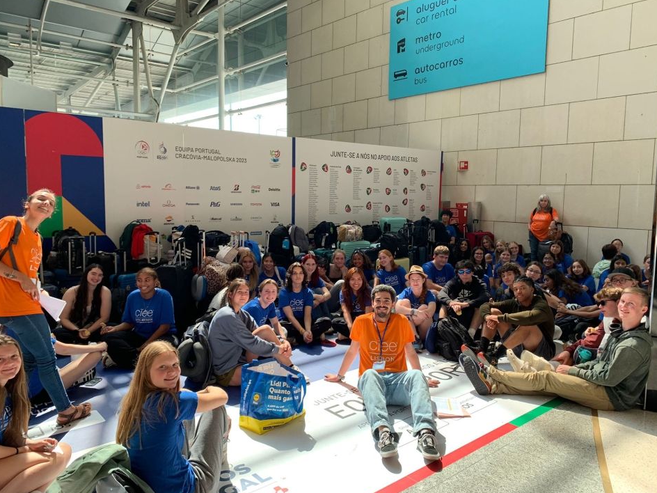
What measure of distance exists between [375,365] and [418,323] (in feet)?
5.95

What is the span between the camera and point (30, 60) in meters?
15.5

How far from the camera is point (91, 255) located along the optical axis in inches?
254

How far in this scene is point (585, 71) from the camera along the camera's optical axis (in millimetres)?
9421

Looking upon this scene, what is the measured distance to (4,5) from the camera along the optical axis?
12.8m

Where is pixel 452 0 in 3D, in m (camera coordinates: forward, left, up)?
(11.43, -2.93, 5.83)

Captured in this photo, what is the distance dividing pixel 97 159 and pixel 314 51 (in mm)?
9473

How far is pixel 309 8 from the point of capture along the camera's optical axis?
14.7 metres

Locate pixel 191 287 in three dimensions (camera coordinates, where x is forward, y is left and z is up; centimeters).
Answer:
(624, 177, -53)

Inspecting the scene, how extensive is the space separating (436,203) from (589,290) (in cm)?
592

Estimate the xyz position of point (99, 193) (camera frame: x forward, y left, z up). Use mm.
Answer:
(7188, 3400, 782)

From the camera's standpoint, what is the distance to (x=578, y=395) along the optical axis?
13.1ft

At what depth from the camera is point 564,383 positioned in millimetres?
4037

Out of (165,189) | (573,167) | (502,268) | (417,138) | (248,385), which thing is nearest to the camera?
(248,385)

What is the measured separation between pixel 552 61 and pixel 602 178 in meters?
2.64

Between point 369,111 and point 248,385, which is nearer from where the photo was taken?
point 248,385

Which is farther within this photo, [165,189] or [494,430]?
[165,189]

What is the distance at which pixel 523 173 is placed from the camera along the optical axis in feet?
35.0

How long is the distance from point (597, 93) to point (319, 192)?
5744mm

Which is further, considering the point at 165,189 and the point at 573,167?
the point at 573,167

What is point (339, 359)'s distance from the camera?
5416 mm

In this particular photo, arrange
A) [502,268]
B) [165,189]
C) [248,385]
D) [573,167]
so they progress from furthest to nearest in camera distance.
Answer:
[573,167] > [165,189] > [502,268] > [248,385]

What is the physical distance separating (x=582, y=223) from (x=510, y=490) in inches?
324
